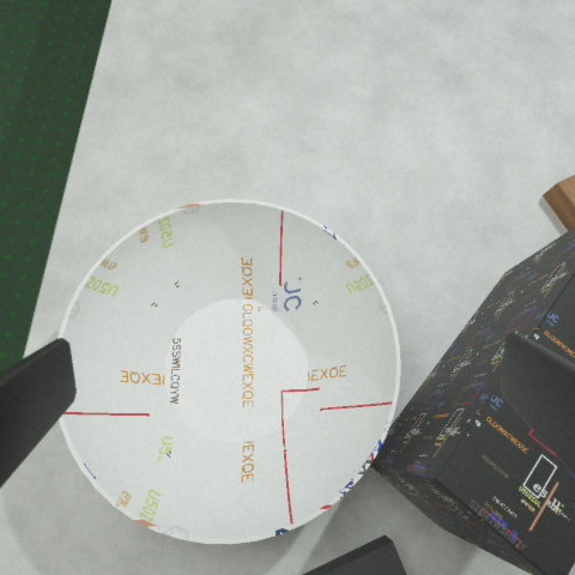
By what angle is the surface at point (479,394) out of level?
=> 90°
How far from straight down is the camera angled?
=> 18°
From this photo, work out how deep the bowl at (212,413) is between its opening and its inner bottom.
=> 6.8 cm
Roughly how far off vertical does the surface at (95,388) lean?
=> 33°
